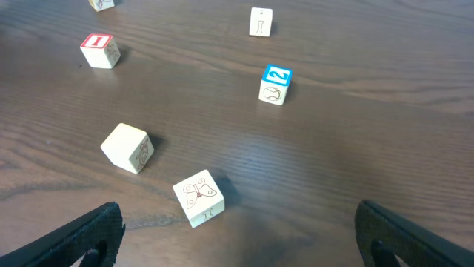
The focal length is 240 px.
To reach the white block at (x=198, y=193), the hand has to go left.
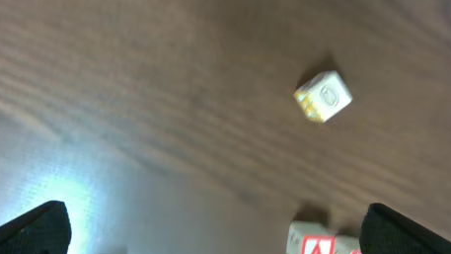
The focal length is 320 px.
To reach the block at (x=323, y=96), the hand has to go right.
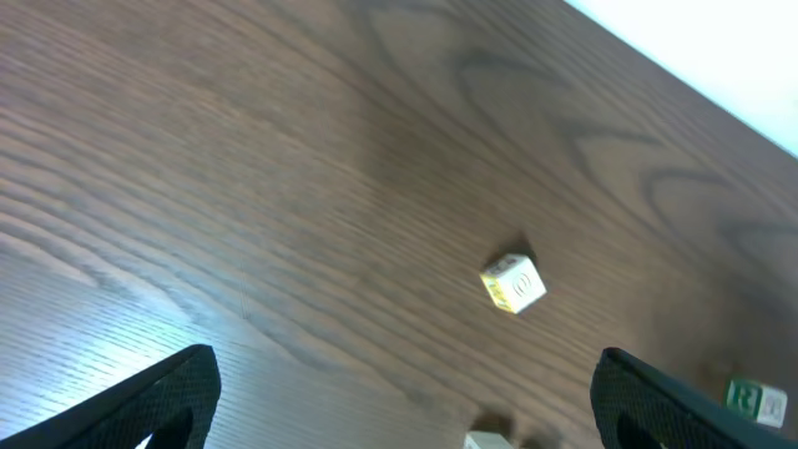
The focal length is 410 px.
To reach the block at (x=511, y=278), the hand has to go right.
